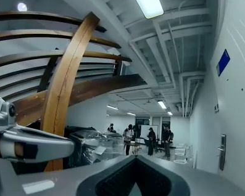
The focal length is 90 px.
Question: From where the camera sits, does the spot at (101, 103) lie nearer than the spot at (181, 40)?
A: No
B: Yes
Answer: A: No

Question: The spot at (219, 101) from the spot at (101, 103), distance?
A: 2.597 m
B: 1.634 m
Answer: A: 2.597 m

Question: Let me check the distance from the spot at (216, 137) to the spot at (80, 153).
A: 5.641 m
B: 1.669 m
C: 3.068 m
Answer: B: 1.669 m

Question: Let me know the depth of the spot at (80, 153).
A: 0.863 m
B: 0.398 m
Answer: A: 0.863 m

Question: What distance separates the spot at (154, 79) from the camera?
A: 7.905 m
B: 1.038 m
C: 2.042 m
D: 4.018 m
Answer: C: 2.042 m

